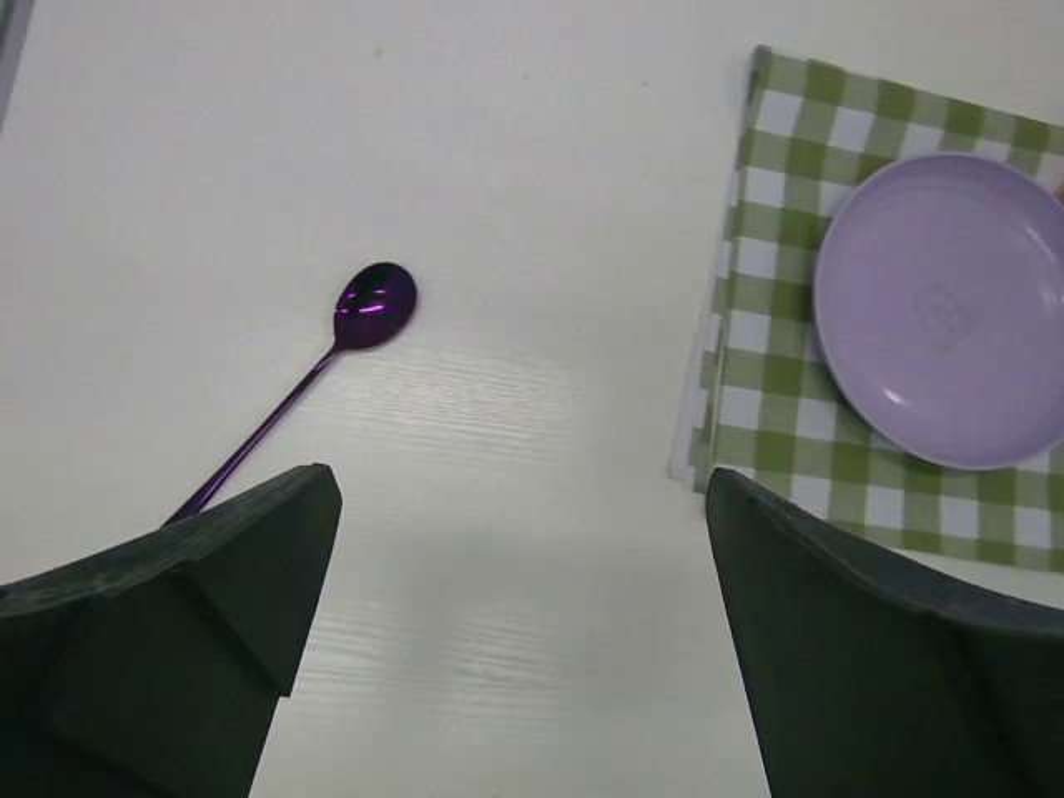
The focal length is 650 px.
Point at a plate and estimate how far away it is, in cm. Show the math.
Location: (940, 265)
Opposite edges: (938, 153), (938, 463)
Size in the image = 463 − 153 = 310 px
Actual size ≈ 19.5 cm
Depth = focal length × actual size ÷ size in the image = 650 × 19.5 ÷ 310 = 40.9 cm
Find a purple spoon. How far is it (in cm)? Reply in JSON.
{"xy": [378, 300], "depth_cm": 35.7}
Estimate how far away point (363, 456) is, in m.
0.366
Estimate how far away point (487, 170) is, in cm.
39.2
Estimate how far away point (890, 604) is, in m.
0.072
